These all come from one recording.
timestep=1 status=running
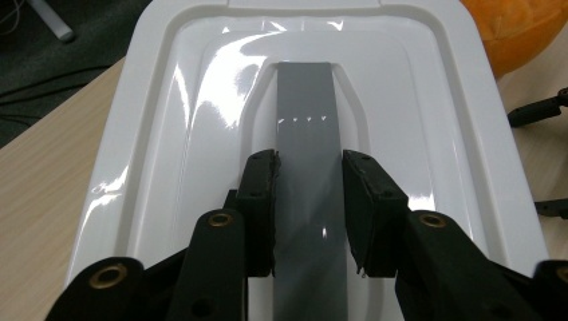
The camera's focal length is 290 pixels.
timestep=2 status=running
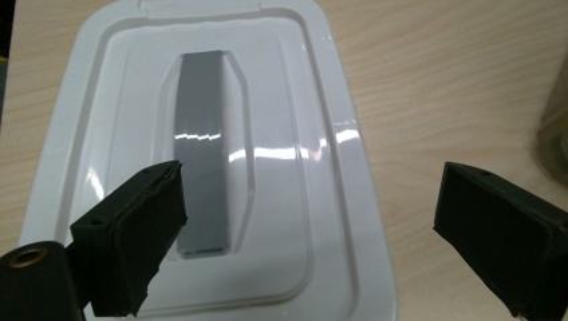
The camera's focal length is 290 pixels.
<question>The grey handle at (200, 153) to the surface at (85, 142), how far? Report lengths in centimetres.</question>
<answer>About 7.4 cm</answer>
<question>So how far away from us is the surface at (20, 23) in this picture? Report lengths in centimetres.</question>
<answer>About 21.1 cm</answer>
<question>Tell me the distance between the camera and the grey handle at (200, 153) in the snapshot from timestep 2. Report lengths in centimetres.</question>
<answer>About 15.1 cm</answer>
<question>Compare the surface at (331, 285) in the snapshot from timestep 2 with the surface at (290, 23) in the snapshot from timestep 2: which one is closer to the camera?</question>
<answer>The surface at (331, 285) in the snapshot from timestep 2</answer>
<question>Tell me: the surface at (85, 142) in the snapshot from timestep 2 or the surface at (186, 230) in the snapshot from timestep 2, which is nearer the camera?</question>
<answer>The surface at (186, 230) in the snapshot from timestep 2</answer>
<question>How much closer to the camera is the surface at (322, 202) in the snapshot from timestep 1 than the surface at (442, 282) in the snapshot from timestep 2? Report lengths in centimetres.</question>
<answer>4.2 cm</answer>
